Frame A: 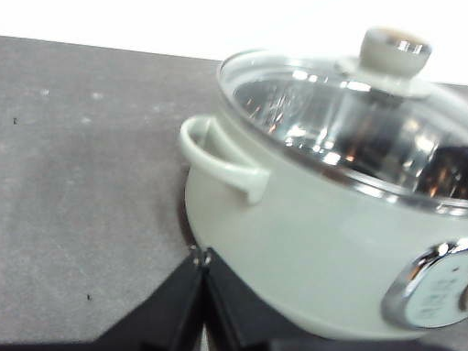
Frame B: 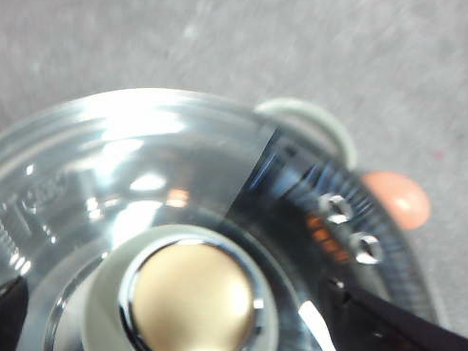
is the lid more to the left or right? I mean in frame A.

right

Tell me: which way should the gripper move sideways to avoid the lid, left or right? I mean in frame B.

right

